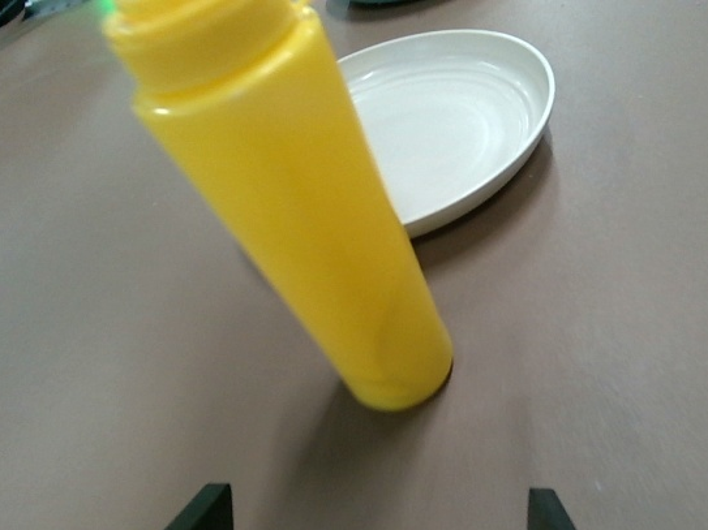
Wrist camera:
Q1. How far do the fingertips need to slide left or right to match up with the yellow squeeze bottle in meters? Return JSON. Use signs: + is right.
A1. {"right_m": -0.023}

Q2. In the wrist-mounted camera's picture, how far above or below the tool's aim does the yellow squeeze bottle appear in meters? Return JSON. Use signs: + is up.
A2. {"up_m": 0.109}

